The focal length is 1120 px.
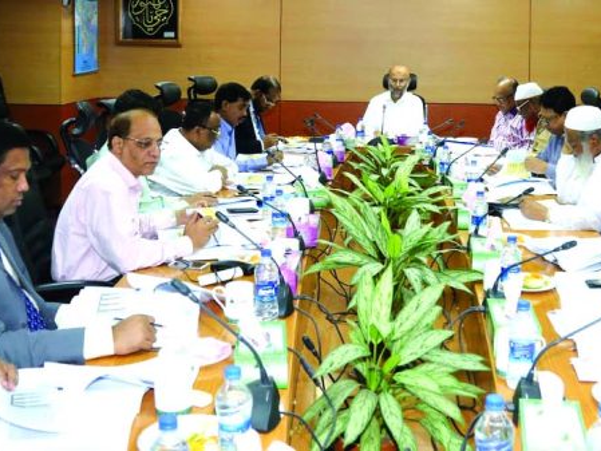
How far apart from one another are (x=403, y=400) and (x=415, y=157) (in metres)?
2.38

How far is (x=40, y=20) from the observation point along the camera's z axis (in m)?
8.13

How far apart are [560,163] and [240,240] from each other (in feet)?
6.17

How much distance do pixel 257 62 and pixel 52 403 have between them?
7.11 metres

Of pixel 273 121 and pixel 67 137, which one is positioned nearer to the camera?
pixel 67 137

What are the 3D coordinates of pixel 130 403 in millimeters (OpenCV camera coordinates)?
(-323, 340, 2171)

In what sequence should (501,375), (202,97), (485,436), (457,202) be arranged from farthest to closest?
(202,97), (457,202), (501,375), (485,436)

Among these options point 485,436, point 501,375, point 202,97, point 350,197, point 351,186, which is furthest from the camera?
point 202,97

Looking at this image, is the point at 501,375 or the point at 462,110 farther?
the point at 462,110

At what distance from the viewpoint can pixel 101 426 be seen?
2.05 meters

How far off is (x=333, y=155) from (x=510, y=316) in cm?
381

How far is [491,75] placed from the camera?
29.2 feet

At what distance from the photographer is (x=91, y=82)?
900 cm

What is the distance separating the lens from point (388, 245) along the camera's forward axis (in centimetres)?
288

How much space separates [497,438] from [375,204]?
2.23 m

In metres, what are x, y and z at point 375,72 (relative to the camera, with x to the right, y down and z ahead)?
(0.60, -1.23, 8.98)

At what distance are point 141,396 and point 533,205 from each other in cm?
249

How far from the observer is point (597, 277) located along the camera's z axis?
308 centimetres

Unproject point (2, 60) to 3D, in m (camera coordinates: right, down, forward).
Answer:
(-2.14, -1.19, 8.25)

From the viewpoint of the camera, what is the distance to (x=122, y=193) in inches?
139

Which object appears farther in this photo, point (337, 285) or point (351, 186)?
point (351, 186)

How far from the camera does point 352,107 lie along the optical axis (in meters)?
9.02

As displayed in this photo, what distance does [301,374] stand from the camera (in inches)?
112
